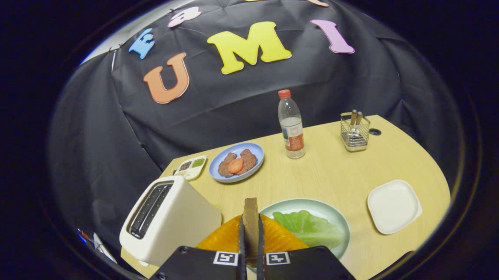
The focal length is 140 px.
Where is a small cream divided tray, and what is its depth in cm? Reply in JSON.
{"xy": [189, 170], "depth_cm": 54.9}
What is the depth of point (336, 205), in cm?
25.1
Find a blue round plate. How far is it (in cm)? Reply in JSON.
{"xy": [252, 147], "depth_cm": 54.3}
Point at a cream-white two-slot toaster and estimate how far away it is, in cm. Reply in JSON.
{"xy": [172, 219], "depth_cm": 15.9}
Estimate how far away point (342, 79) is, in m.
0.524
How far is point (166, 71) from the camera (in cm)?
54.0
